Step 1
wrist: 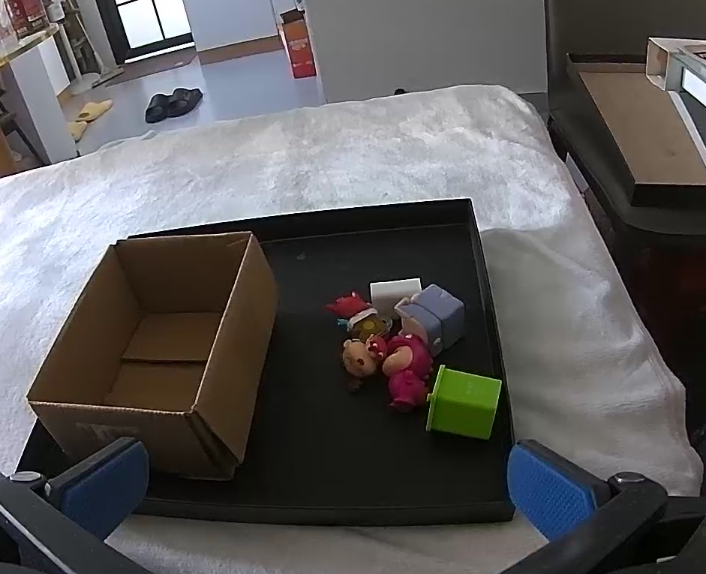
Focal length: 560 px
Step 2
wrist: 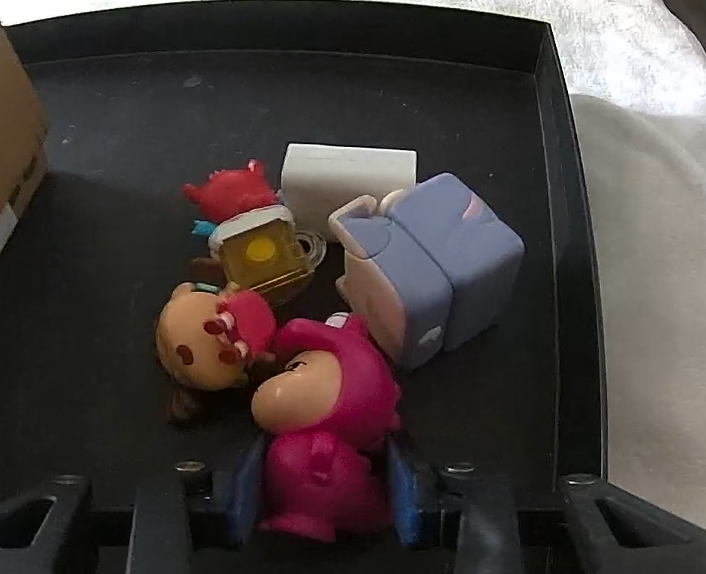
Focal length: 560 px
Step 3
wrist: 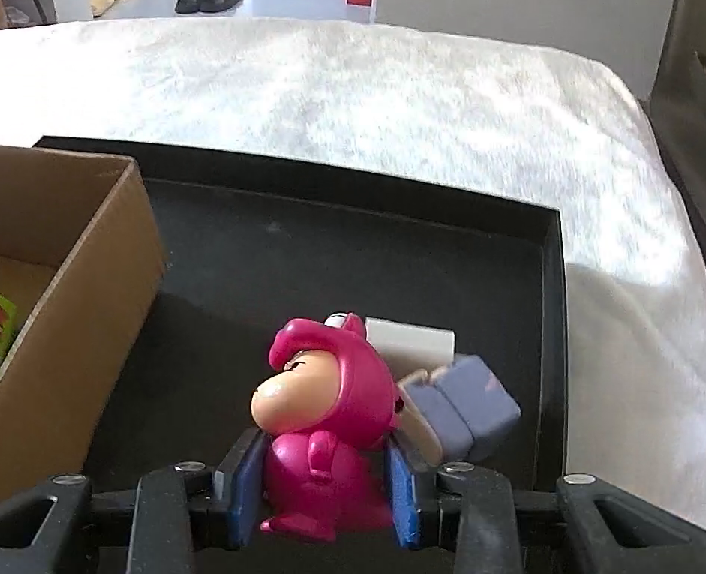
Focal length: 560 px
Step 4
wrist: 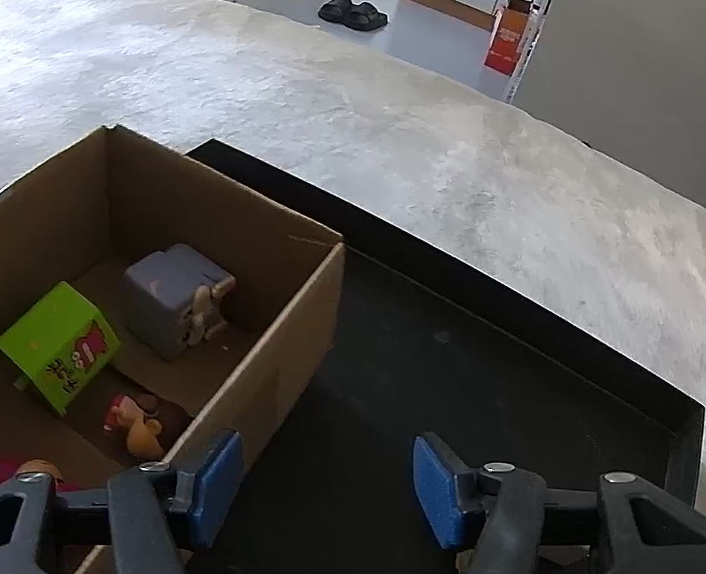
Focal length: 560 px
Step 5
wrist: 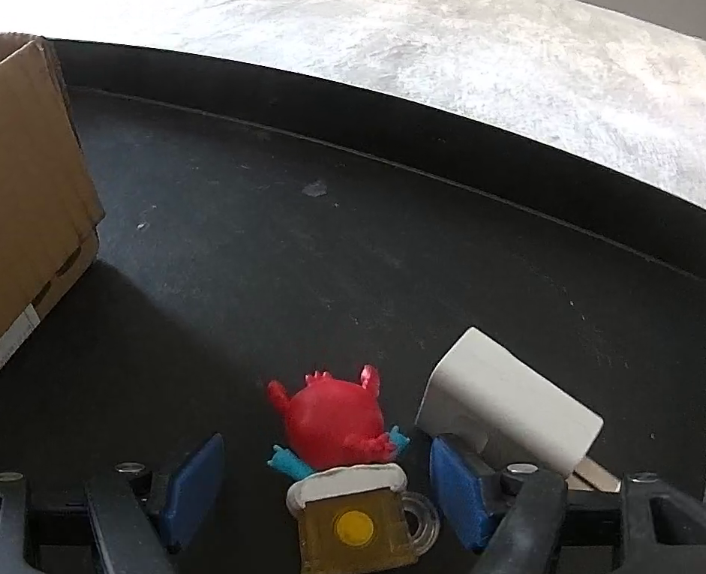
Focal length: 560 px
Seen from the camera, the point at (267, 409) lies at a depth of 15.8 cm.
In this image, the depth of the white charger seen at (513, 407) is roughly 12.6 cm.
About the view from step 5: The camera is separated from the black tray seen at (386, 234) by 20.8 cm.
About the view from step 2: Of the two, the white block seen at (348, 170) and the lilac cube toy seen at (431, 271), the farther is the white block.
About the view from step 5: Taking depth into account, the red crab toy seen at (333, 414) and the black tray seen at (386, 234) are 9.0 cm apart.
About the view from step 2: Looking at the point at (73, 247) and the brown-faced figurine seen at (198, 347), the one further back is the point at (73, 247).
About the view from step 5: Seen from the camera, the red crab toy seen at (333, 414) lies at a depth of 13.6 cm.
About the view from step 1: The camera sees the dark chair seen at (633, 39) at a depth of 79.9 cm.
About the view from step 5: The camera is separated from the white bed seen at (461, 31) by 38.6 cm.
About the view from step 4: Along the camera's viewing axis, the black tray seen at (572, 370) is 33.6 cm out.
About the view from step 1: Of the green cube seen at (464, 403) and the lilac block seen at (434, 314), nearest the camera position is the green cube.
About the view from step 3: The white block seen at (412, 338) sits 25.5 cm from the camera.
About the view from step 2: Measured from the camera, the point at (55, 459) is 14.7 cm away.
